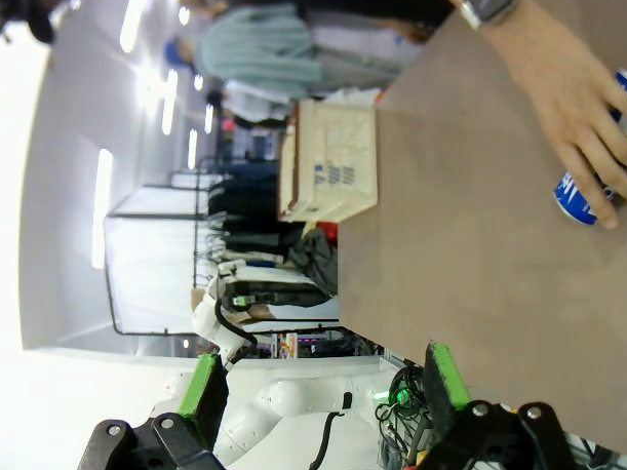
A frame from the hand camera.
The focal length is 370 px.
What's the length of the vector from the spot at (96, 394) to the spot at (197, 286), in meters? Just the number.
0.83

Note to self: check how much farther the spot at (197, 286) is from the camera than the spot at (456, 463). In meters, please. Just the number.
1.86

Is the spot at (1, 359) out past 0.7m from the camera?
yes

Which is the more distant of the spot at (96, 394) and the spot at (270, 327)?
spot at (270, 327)

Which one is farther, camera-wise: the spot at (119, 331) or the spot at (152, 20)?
spot at (152, 20)

